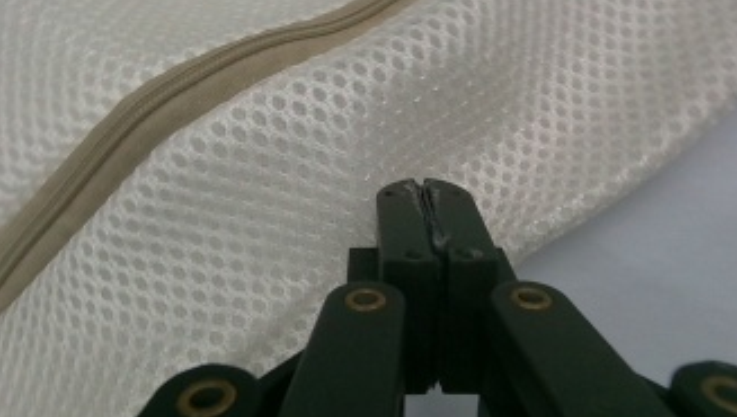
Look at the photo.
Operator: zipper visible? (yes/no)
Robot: yes
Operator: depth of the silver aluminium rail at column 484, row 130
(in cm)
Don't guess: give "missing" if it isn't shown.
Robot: missing
